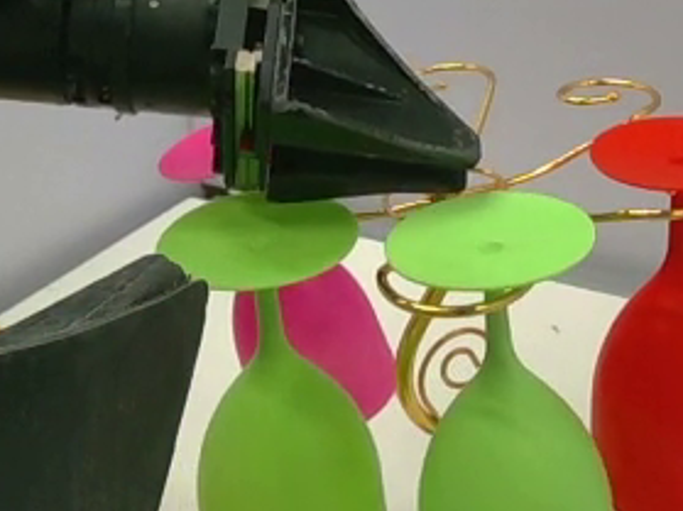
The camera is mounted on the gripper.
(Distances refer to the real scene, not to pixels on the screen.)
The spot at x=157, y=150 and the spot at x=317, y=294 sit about 72 cm from each other.
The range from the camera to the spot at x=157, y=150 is 119 cm.
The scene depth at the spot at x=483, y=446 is 36 cm.
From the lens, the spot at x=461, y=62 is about 91 cm away.
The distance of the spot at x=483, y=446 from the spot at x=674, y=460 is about 10 cm.
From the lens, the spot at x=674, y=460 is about 40 cm away.
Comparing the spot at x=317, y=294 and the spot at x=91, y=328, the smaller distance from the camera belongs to the spot at x=91, y=328.
